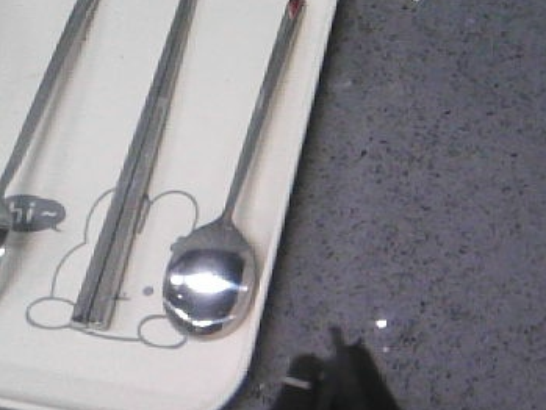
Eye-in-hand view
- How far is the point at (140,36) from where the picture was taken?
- It's roughly 0.389 m from the lens.
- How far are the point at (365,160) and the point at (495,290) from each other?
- It comes to 0.082 m.
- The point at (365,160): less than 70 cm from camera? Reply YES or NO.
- YES
